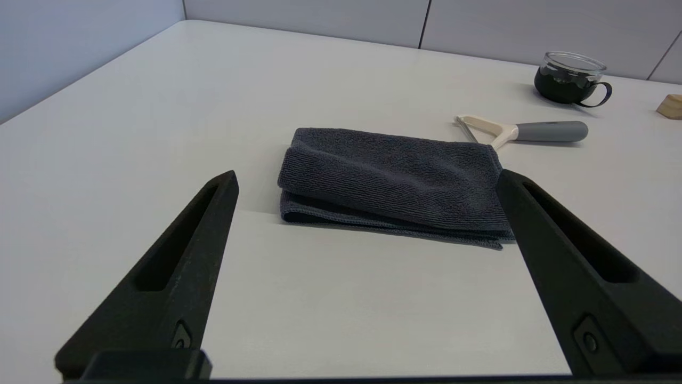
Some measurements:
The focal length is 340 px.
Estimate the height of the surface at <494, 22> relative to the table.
About 2.1 inches.
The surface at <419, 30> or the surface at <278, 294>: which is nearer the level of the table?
The surface at <278, 294>.
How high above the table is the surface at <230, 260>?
About 0.0 inches.
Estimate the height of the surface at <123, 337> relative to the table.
About 4.5 inches.
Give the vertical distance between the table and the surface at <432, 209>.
About 0.6 inches.
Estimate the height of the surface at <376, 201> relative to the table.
About 0.7 inches.
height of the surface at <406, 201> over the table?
About 0.7 inches.
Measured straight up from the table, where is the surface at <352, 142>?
About 0.9 inches.
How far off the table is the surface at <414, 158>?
About 0.9 inches.
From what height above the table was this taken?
About 7.1 inches.
